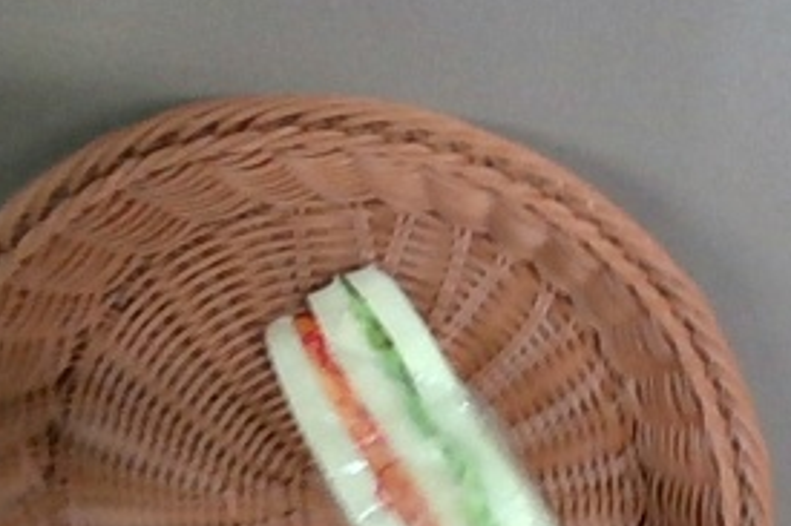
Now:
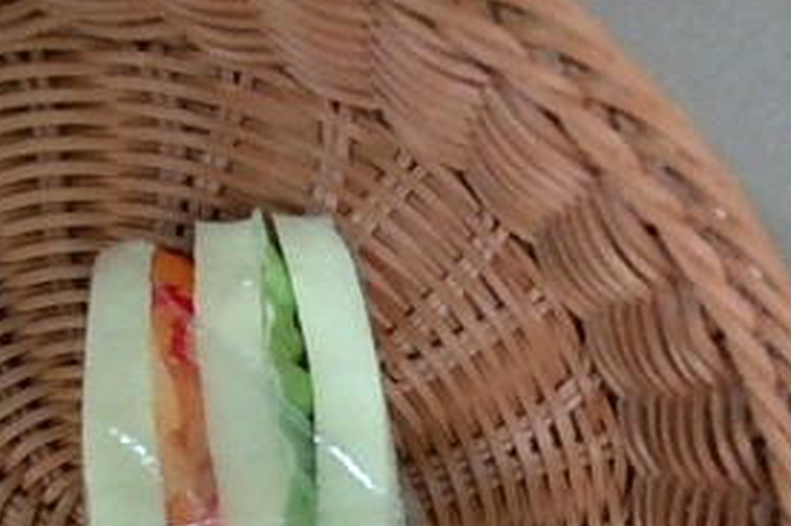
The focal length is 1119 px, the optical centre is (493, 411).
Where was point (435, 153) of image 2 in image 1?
[414, 208]
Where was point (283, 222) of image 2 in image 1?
[351, 277]
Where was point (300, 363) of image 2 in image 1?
[388, 344]
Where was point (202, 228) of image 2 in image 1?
[312, 297]
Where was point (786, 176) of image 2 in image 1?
[612, 137]
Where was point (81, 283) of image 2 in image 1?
[258, 352]
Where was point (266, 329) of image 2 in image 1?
[364, 334]
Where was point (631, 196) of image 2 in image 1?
[514, 195]
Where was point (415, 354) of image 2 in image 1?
[450, 318]
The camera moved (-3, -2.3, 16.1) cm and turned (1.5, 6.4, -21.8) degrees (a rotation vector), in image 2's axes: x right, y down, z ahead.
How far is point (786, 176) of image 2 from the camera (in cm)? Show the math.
In image 1: (612, 137)
Lens distortion: small
Without the rotation = (612, 137) rotated by (-1.5, -6.4, 21.8) degrees = (575, 209)
Parallax in x = 575 - 786 = -211 px
Pixels from centre = 575 - 493 = 82 px
Depth = (focal length * move right - pixels from centre * move ahead) / parallax = (1119 * (-3) - 82 * 16.1) / (-211) = (-3357 - 1320.2) / (-211) = -4677.2 / (-211) = 22.2 cm
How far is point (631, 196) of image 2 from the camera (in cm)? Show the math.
In image 1: (514, 195)
Lens distortion: small
Without the rotation = (514, 195) rotated by (-1.5, -6.4, 21.8) degrees = (465, 224)
Parallax in x = 465 - 631 = -166 px
Pixels from centre = 465 - 493 = -28 px
Depth = (focal length * move right - pixels from centre * move ahead) / parallax = (1119 * (-3) - (-28) * 16.1) / (-166) = (-3357 - (-450.8)) / (-166) = -2906.2 / (-166) = 17.5 cm
